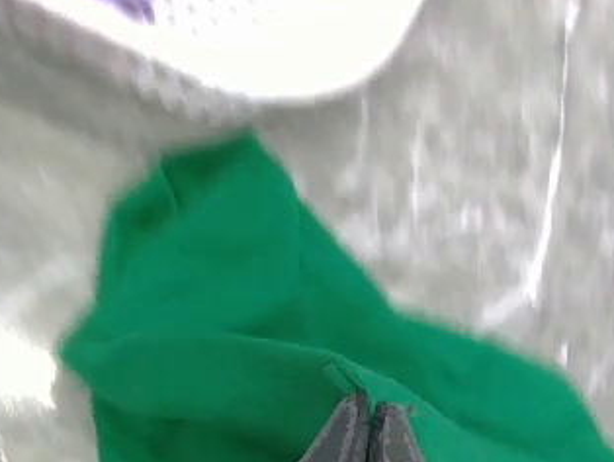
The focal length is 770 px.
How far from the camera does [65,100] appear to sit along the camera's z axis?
0.374m

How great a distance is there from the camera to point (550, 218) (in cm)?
44.6

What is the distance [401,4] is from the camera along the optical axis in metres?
0.343

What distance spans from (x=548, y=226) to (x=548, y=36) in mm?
126

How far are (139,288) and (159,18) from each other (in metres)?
0.136

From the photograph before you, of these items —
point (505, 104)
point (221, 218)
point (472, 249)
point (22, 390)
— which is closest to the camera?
point (22, 390)

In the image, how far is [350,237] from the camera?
15.76 inches

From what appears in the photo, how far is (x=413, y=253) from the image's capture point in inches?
16.13

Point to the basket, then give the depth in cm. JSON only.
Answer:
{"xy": [294, 12], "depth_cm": 42.1}

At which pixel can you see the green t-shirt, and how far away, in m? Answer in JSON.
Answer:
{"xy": [235, 363], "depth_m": 0.314}

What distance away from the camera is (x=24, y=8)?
325 millimetres

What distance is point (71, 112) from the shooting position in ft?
1.224

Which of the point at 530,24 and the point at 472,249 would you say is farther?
the point at 530,24

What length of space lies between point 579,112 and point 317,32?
0.177 metres

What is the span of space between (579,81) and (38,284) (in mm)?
341

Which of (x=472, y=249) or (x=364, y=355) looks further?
(x=472, y=249)

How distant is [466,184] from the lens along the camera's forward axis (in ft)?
1.420

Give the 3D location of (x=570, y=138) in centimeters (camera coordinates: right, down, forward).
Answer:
(16.3, -5.8, 46.8)

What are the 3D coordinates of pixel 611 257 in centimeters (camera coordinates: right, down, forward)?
(18.7, 1.5, 45.4)
